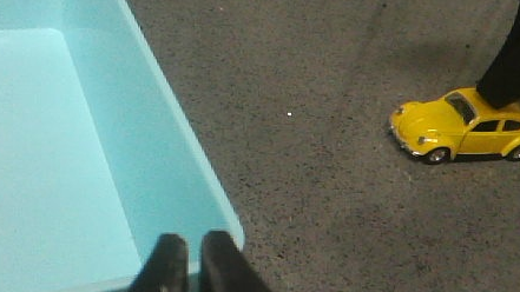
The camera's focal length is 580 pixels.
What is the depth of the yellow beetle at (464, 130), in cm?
43.1
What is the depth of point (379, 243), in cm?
35.4
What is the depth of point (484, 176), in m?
0.419
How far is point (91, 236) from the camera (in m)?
0.318
